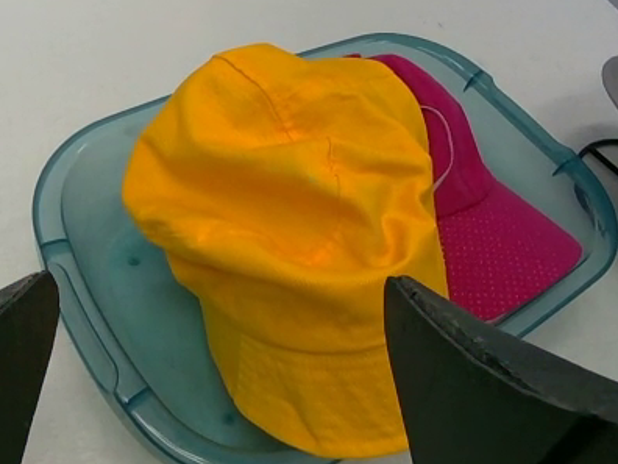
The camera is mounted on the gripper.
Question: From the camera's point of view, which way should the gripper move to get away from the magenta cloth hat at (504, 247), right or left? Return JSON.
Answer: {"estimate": "left"}

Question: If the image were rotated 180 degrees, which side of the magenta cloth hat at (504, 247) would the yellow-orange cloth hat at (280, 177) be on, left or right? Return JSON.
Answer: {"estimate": "right"}

